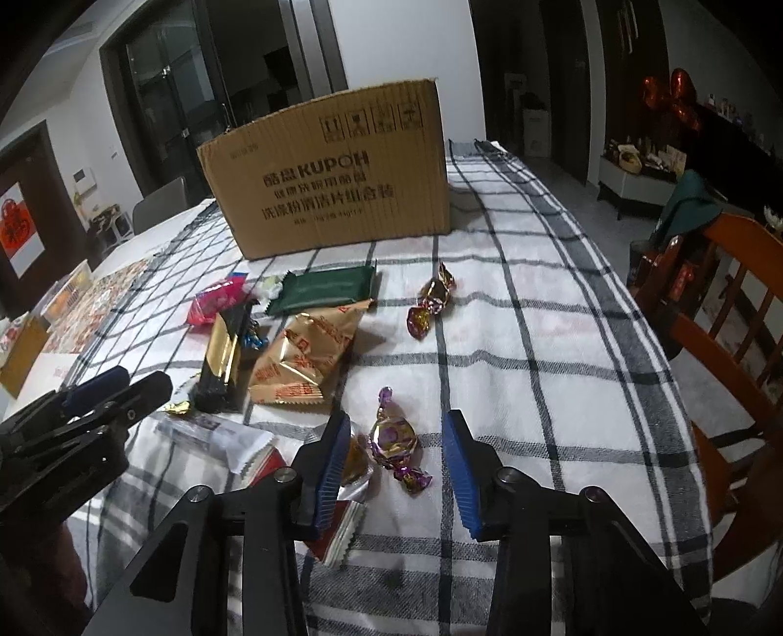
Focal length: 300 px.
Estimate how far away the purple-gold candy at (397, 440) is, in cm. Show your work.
Physical span ≈ 2.3 cm
Edges: (372, 454), (415, 432)
Apparent span = √((415 - 372)² + (454 - 432)²) = 48 px
Distance = focal length × physical span / apparent span = 300 × 2.3 / 48 = 14.4 cm
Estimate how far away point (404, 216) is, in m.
0.265
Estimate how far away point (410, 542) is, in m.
0.111
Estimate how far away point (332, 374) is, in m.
0.184
